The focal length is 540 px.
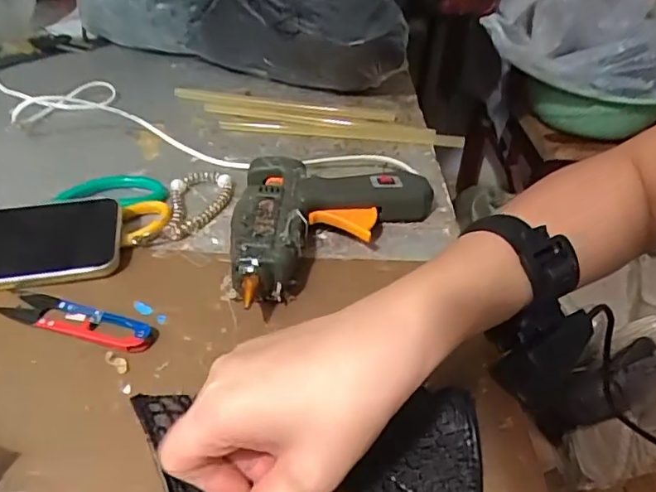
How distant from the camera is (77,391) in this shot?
332mm

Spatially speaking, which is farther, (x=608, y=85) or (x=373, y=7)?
(x=608, y=85)

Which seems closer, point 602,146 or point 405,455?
point 405,455

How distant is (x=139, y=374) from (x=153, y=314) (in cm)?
5.3

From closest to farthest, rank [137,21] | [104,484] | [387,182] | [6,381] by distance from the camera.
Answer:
[104,484], [6,381], [387,182], [137,21]

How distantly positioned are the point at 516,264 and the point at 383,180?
200mm

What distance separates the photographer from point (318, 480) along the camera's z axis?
0.228 meters

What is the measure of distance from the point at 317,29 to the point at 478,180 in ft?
4.156

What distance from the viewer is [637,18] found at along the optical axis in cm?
99.1

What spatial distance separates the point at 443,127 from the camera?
1.496 m

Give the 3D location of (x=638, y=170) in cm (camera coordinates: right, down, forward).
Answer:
(19.4, -4.8, 33.0)

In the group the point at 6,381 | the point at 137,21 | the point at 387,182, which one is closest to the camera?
the point at 6,381

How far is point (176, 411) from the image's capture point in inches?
11.40

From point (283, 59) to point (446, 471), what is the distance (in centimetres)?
53.2

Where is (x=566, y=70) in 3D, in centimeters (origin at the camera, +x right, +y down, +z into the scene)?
(42.6, -31.3, 94.5)

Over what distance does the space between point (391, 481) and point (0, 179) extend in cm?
45.8

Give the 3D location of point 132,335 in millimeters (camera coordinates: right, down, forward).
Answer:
(-130, 59, 359)

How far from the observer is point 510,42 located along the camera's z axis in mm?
882

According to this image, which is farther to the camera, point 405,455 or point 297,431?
point 405,455

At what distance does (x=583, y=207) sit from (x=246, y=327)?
232 millimetres

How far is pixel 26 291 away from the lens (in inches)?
15.35

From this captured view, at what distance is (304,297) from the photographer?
394mm

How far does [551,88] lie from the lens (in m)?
0.969
